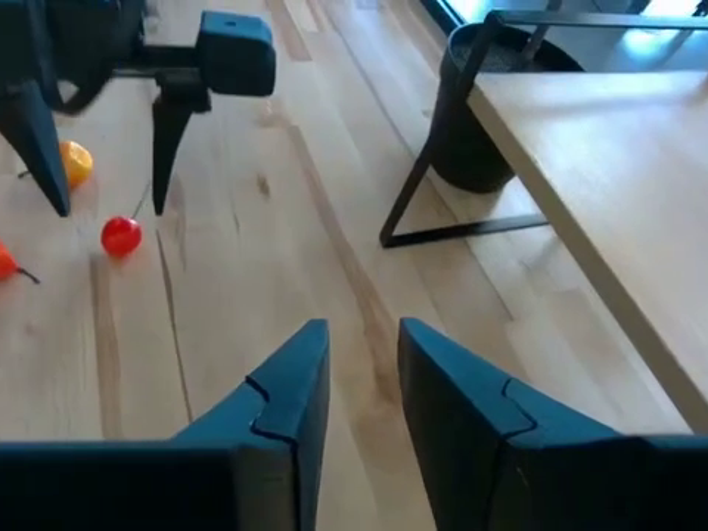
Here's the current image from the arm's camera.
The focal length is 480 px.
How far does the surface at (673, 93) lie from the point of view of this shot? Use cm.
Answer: 29.4 cm from the camera.
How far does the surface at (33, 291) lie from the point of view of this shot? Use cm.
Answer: 27.8 cm from the camera.
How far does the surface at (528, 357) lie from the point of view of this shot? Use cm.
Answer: 33.9 cm from the camera.
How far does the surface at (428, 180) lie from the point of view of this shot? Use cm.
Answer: 42.0 cm from the camera.
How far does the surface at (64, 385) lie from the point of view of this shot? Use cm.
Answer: 25.3 cm from the camera.
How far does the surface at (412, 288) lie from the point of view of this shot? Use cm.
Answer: 34.9 cm from the camera.
